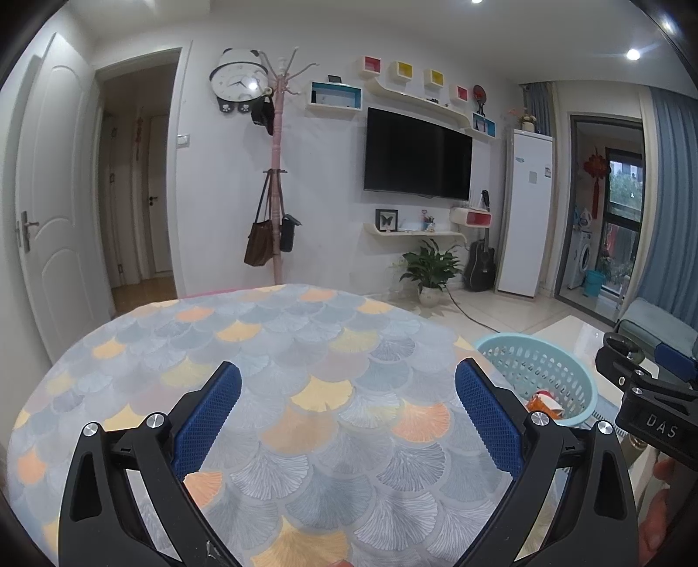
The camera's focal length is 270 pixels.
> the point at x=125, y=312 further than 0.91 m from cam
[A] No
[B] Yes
[B] Yes
